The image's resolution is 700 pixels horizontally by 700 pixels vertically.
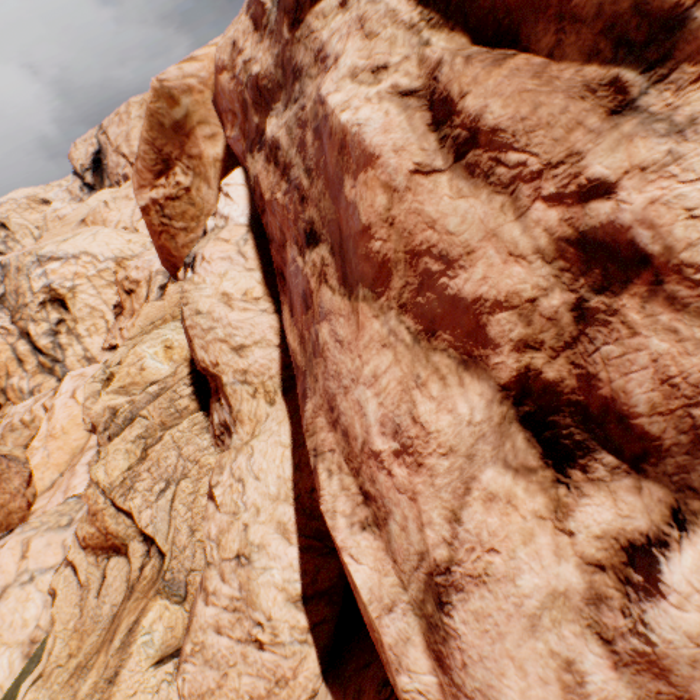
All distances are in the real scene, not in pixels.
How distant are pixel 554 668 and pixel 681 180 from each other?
1.74 meters

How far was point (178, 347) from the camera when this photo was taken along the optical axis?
6.35 metres

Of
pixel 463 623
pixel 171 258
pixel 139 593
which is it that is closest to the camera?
pixel 463 623

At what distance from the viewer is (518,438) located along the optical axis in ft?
6.41

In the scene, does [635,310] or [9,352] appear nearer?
[635,310]

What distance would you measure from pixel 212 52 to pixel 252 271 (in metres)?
3.93

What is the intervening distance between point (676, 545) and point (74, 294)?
44821 mm

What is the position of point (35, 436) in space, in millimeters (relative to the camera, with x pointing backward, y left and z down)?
(-29147, 18514, 4929)

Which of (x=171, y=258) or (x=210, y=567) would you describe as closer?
(x=210, y=567)

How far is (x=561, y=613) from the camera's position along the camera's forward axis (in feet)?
5.64

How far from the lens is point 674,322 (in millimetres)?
1487

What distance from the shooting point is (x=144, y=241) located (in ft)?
138

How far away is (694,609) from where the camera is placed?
1.42 meters

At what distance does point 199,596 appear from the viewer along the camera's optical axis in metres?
4.40

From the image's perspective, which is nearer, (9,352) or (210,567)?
(210,567)

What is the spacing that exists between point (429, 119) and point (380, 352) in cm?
121

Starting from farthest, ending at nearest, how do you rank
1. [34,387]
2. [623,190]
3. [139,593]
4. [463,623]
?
[34,387]
[139,593]
[463,623]
[623,190]

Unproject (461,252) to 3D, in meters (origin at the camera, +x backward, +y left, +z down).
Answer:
(-2.07, -0.52, -0.45)

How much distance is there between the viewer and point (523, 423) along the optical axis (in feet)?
6.40

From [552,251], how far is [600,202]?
25 centimetres

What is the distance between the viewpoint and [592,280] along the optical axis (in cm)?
168

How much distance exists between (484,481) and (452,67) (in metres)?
1.89

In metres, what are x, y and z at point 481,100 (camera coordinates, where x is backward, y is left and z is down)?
(-1.91, -0.58, -1.10)
